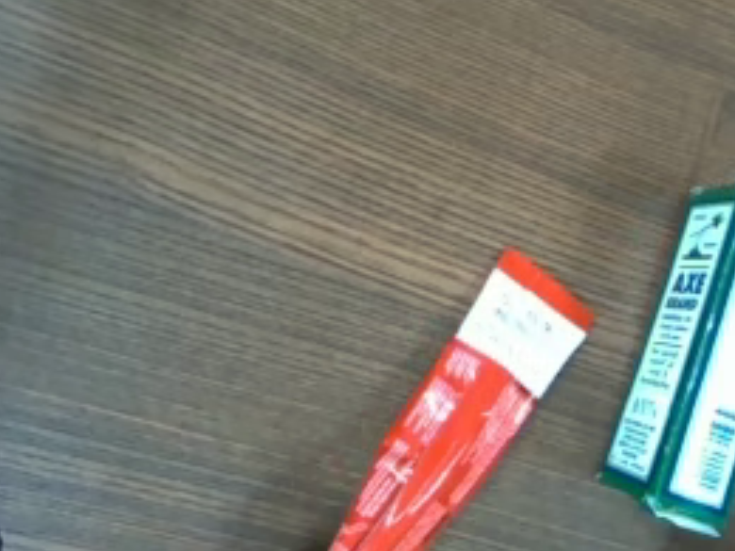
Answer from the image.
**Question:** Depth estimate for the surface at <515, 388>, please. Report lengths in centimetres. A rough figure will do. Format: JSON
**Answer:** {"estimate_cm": 26}

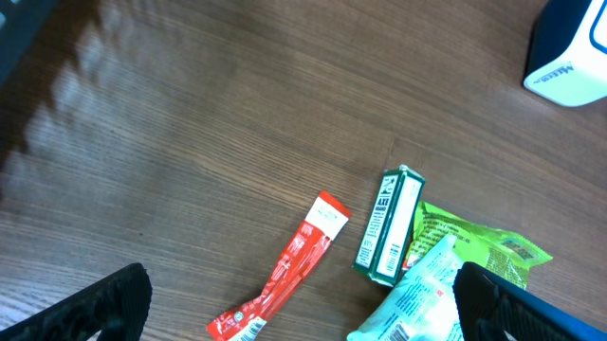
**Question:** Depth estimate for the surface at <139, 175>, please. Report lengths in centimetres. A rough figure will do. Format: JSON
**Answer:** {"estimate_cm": 24}

